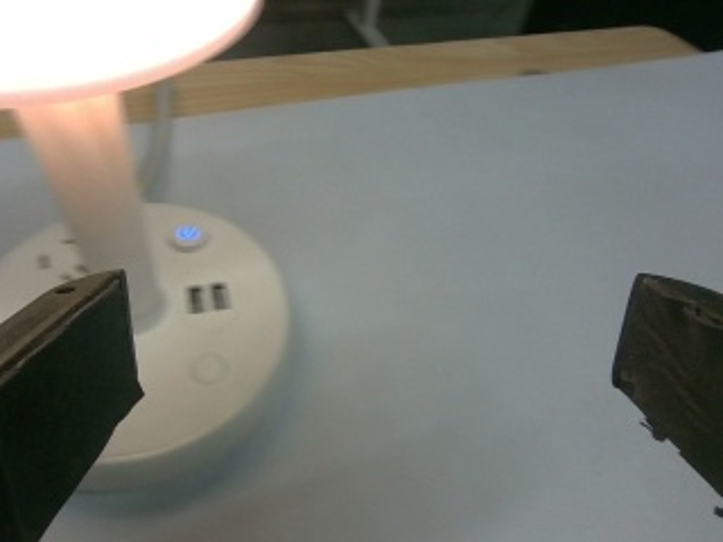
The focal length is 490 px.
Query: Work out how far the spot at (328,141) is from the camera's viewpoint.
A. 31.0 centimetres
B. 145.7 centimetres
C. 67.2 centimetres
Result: A
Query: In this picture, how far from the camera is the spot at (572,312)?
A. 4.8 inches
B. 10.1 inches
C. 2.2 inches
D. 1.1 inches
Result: B
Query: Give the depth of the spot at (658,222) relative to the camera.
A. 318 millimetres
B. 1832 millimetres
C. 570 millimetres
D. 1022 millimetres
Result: A
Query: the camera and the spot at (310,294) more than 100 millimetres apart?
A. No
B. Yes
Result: B
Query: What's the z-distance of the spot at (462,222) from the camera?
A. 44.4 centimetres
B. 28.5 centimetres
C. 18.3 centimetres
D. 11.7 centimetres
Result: B
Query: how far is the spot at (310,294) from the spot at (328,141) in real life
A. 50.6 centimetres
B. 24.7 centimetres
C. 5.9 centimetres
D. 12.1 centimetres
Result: D
